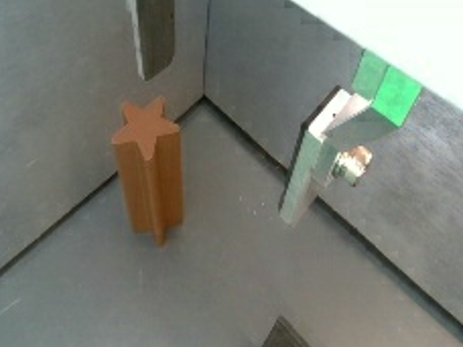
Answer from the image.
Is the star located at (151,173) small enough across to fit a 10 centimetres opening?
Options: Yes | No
Yes
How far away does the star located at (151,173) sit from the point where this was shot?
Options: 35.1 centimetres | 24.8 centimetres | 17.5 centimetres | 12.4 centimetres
24.8 centimetres
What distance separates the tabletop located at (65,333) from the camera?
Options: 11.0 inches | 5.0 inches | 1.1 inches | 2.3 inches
11.0 inches
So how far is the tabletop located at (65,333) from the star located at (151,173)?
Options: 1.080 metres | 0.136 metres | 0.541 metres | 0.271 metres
0.136 metres
